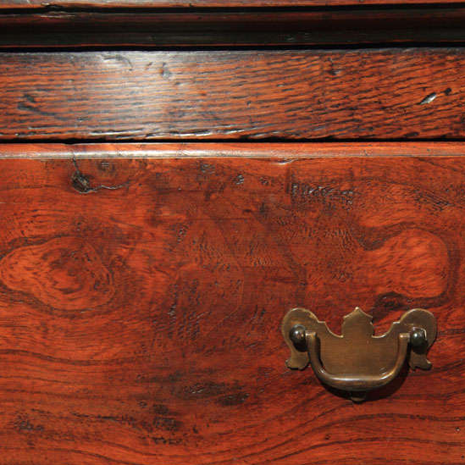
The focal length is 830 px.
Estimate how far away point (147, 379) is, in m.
0.475
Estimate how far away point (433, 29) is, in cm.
45.7
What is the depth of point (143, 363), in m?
0.474
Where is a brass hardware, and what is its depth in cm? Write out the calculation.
Location: (357, 349)
Opposite edges: (290, 349), (434, 341)
Size in the image = sqrt((434 - 290)^2 + (349 - 341)^2) = 144 px
True size: about 8.2 cm
Depth = focal length * true size / size in the image = 830 * 8.2 / 144 = 47.3 cm
